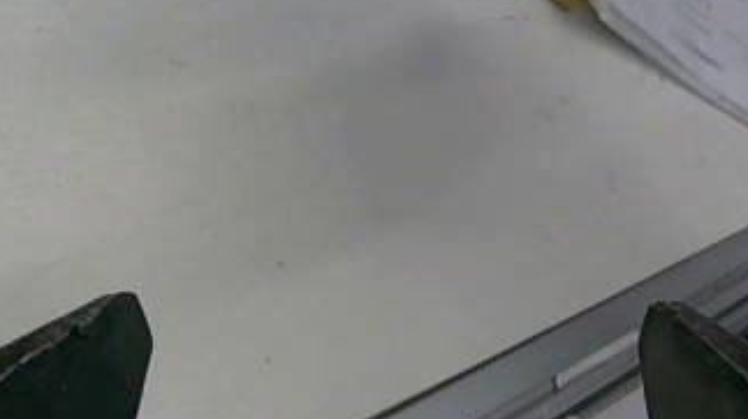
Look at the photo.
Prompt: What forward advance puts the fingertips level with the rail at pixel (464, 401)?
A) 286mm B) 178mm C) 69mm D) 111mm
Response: D) 111mm

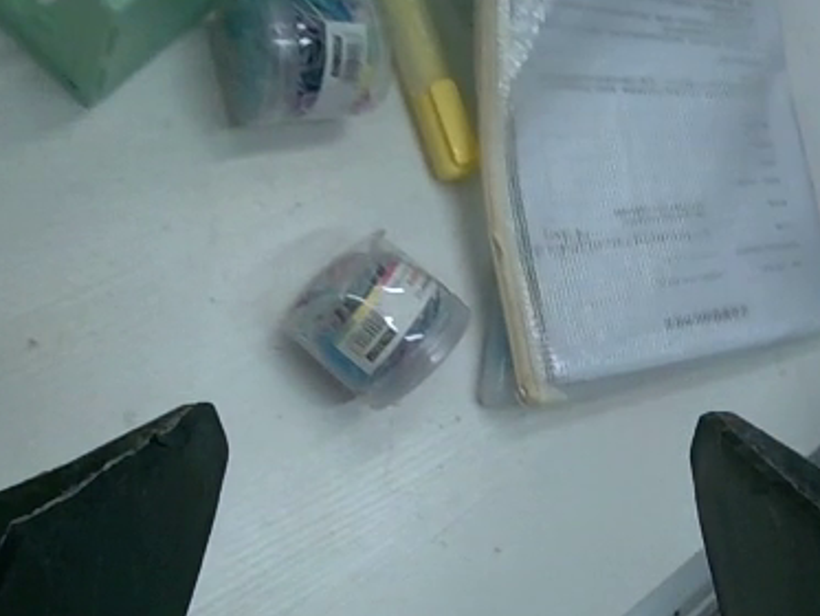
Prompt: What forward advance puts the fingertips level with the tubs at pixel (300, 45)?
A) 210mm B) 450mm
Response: A) 210mm

